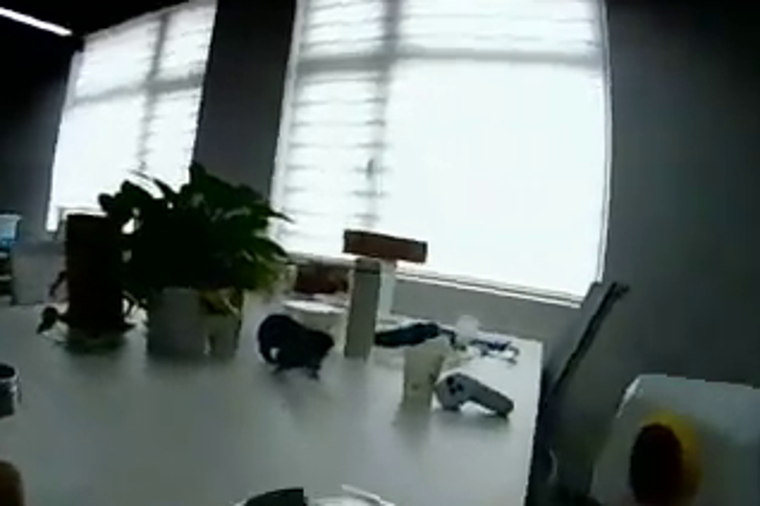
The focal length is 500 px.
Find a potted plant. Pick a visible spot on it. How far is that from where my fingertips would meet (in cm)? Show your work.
Where the fingertips would meet: pixel (310, 503), depth ≈ 12.4 cm
Potted plant: pixel (199, 249), depth ≈ 90.4 cm
Ahead = object depth - fingertip depth = 90.4 - 12.4 = 78.0 cm
Right of the fingertips ≈ -22.0 cm
Down from the fingertips ≈ -16.3 cm
Distance = √(ahead² + right² + down²) = √(78.0² + (-22.0)² + (-16.3)²) = 82.7 cm
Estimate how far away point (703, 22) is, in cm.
147.7
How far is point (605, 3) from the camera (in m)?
1.73
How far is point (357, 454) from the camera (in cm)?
56.5
